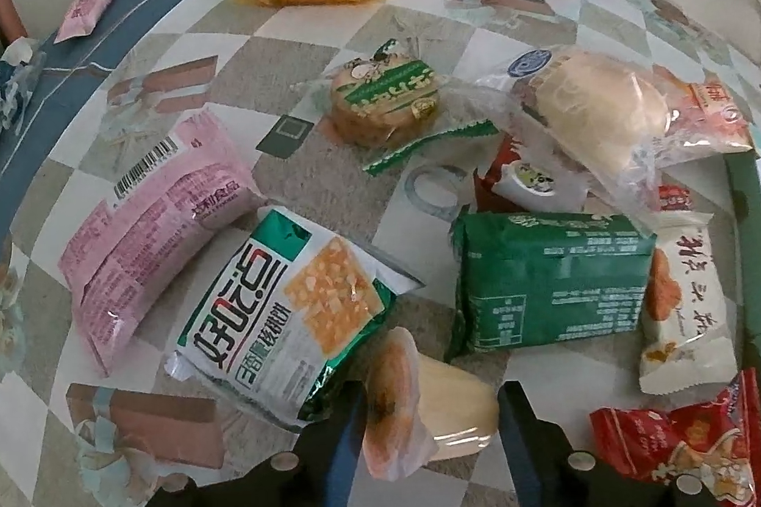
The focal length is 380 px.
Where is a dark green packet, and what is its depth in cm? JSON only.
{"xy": [540, 276], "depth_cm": 11.6}
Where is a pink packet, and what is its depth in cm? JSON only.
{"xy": [191, 186], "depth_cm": 11.2}
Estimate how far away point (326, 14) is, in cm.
18.7
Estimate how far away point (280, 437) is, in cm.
12.4
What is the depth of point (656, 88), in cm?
10.1
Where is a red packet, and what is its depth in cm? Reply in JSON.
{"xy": [703, 439], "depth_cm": 11.0}
